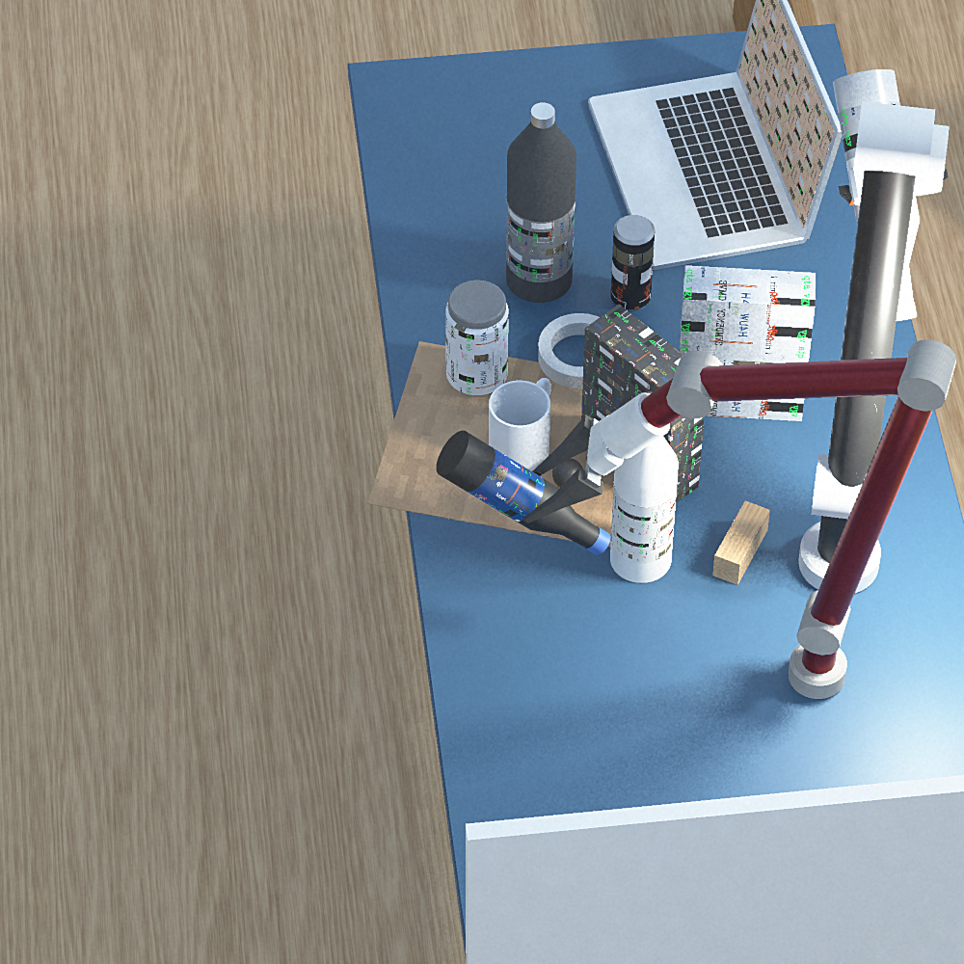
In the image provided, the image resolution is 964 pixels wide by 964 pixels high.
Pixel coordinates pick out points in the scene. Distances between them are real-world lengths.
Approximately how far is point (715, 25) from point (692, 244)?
1.56m

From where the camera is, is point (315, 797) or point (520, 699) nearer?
point (520, 699)

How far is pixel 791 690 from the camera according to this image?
420.0 cm

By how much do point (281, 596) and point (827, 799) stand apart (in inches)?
72.33

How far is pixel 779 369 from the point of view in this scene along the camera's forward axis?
151.06 inches

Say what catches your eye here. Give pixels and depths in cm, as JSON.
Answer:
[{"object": "laptop", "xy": [727, 148], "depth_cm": 474.9}, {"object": "jar", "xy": [476, 337], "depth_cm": 439.3}]

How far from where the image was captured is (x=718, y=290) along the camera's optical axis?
14.128ft

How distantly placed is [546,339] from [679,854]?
1.03m

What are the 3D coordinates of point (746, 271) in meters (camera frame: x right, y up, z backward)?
(0.328, 0.261, -4.326)

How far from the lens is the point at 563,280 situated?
4.57 m

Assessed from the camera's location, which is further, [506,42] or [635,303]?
[506,42]

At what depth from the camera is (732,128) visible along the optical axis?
4.77 m

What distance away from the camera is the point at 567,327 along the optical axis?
4535 millimetres

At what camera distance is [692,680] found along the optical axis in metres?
4.21

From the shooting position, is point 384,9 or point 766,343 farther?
point 384,9

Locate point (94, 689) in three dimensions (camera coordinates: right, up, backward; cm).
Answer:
(-57.9, -31.1, -522.2)

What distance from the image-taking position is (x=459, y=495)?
172.61 inches

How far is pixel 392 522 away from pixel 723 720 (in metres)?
1.34
